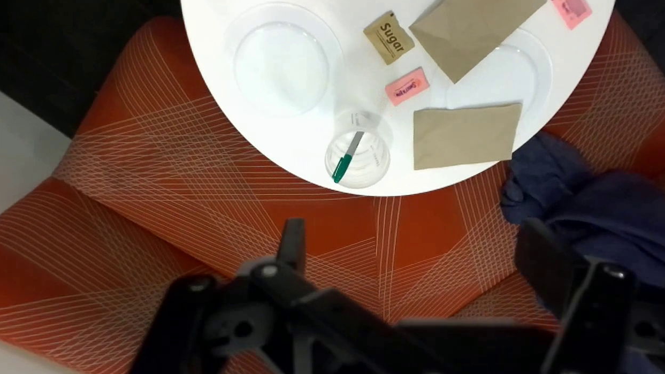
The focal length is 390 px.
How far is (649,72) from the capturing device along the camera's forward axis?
0.944 m

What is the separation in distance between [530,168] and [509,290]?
14.85 inches

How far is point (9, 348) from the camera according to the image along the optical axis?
0.830 meters

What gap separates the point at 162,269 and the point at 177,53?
536mm

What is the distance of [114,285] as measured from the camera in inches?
36.06

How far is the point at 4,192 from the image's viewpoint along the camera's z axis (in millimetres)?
1030

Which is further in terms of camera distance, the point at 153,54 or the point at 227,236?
the point at 227,236

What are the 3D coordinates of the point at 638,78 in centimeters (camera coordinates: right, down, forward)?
(74.0, -26.3, 94.6)

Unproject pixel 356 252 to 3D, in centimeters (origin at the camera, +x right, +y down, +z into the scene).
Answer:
(6.9, 19.0, 112.9)

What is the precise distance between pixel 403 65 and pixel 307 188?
488 millimetres

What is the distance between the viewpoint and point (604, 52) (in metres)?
0.917

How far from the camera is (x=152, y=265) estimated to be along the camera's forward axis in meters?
0.999

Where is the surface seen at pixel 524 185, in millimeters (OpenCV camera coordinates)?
(529, -4, 1081)

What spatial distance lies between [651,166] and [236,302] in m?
1.300

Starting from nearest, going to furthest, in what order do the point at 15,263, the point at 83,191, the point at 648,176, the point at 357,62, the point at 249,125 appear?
the point at 357,62, the point at 249,125, the point at 15,263, the point at 83,191, the point at 648,176

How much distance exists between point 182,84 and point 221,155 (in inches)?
7.27

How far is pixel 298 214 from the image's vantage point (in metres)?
1.052

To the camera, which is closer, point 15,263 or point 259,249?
point 15,263

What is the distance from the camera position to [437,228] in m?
1.096

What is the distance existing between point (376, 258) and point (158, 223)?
1.995ft

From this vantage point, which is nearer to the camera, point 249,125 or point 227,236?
point 249,125

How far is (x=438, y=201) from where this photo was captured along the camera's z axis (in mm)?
1054

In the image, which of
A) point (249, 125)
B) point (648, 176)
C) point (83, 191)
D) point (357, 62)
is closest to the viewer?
point (357, 62)
